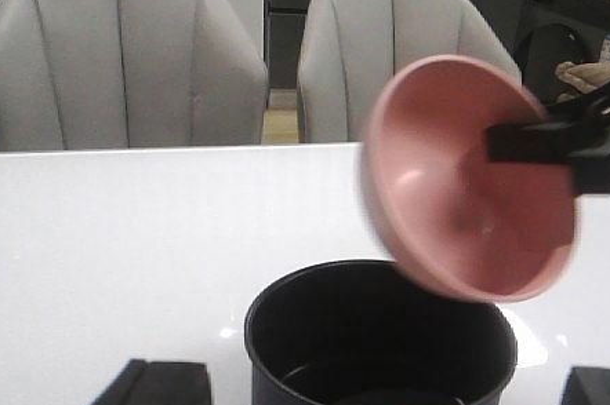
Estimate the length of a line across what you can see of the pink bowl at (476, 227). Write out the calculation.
Actual size ≈ 13.0 cm
Edges: (468, 58), (468, 299)
Apparent size = 299 − 58 = 241 px
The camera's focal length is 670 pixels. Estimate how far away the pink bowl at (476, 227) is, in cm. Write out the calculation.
Distance = focal length × actual size / apparent size = 670 × 13.0 / 241 = 36.1 cm
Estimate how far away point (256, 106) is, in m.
1.239
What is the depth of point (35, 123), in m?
1.151
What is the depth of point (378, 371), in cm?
51.4
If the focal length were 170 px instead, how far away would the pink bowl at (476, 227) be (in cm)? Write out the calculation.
Distance = focal length × actual size / apparent size = 170 × 13.0 / 241 = 9.2 cm
